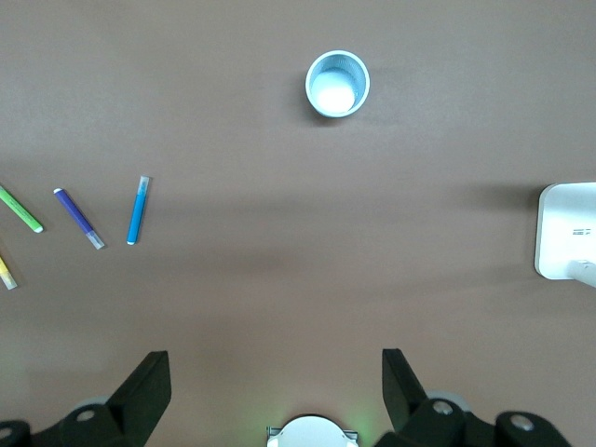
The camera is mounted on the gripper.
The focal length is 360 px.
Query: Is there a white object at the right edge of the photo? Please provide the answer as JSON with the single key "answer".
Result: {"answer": "yes"}
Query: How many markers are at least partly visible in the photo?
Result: Four markers are at least partly visible.
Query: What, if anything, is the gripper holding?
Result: Nothing.
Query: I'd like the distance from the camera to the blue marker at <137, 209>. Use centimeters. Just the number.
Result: 65.6
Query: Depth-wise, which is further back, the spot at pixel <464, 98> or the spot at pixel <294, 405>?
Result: spot at pixel <294, 405>
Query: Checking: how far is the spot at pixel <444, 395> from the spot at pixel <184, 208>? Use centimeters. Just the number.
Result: 61.8
